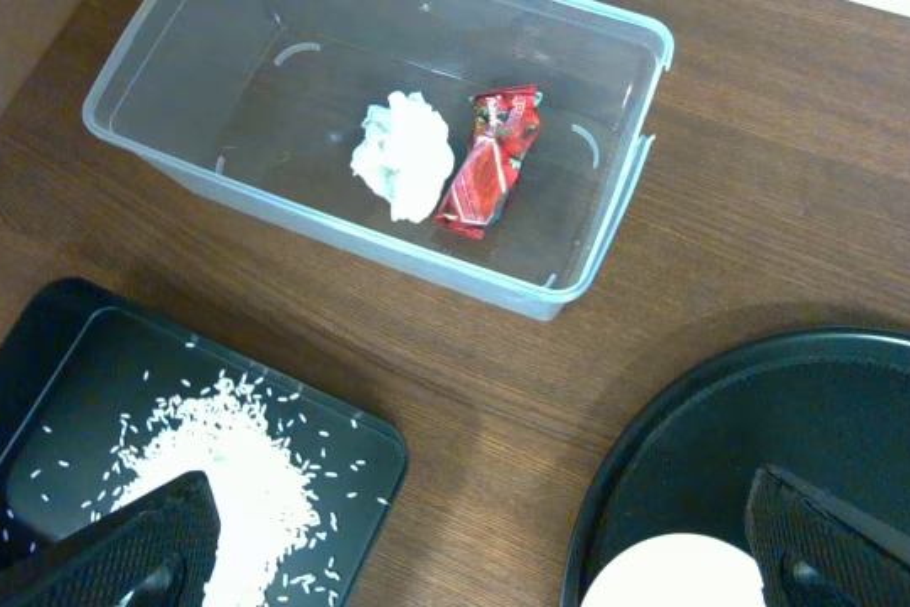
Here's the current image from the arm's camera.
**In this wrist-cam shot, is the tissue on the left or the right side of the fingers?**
left

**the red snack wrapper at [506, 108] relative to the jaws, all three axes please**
0.015m to the right, 0.026m up, 0.345m forward

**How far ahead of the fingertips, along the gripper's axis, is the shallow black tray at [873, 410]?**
0.215m

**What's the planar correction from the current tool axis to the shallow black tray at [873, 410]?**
0.251m to the right, 0.143m down

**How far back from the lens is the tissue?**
0.373m

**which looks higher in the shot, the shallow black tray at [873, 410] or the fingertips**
the shallow black tray at [873, 410]

